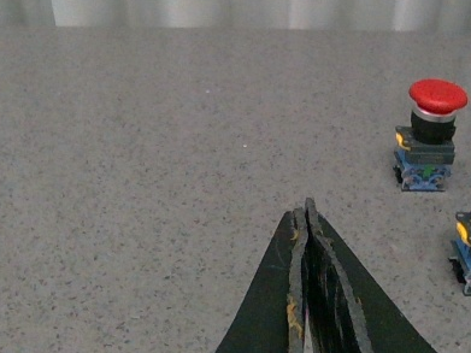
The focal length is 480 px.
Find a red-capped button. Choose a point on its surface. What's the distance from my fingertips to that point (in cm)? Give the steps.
Where the fingertips would meet: at (292, 220), depth ~ 10.2 cm
Red-capped button: at (439, 96), depth ~ 31.7 cm
Ahead = object depth - fingertip depth = 31.7 - 10.2 = 21.5 cm
Right of the fingertips ~ 11.6 cm
Down from the fingertips ~ -3.6 cm
Straight-line distance = sqrt(ahead**2 + right**2 + down**2) = sqrt(21.5**2 + 11.6**2 + (-3.6)**2) = 24.7 cm
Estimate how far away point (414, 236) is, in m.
0.31
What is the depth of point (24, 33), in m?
0.65
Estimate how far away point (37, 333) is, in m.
0.25
